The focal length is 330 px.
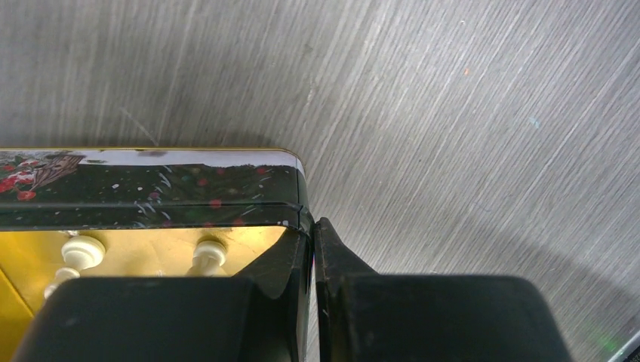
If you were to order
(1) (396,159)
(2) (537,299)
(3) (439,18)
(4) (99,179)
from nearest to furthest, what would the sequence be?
(2) (537,299) < (4) (99,179) < (3) (439,18) < (1) (396,159)

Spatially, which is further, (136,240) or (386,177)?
(386,177)

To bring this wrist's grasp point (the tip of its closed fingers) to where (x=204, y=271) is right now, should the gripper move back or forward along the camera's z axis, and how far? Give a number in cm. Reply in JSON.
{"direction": "forward", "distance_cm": 2.1}

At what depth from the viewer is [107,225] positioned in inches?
4.33

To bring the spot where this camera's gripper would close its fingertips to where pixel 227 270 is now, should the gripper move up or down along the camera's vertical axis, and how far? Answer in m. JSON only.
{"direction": "down", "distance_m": 0.031}

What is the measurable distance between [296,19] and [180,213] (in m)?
0.115

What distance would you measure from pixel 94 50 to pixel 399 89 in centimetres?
16.3

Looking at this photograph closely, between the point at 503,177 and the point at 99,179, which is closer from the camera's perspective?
the point at 99,179

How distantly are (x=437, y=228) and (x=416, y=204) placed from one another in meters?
0.024

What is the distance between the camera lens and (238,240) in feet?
0.579

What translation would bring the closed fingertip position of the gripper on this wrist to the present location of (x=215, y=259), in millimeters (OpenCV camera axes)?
(-51, 22, 26)

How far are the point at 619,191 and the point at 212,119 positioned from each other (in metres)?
0.261

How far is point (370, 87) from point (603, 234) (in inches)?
7.65

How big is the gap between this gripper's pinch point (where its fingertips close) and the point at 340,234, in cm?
6.9

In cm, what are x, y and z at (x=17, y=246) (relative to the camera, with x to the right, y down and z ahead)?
(-16.1, 3.3, 17.4)

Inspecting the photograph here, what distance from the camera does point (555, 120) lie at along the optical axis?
19.2 centimetres

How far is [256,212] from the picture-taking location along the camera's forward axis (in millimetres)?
116

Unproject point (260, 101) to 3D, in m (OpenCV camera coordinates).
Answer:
(-0.031, -0.046, 0.181)

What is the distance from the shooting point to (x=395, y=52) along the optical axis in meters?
0.175

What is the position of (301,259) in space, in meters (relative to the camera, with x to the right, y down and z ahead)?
(-0.004, 0.022, 0.095)

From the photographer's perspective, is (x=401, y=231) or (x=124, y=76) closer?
(x=124, y=76)

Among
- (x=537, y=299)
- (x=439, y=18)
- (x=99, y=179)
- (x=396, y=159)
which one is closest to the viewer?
(x=537, y=299)

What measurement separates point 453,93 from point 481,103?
1.8 cm

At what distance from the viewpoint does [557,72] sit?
18.3 cm

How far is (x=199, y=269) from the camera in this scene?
0.171 metres

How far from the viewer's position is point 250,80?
0.580 feet

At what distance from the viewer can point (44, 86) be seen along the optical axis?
17.3cm
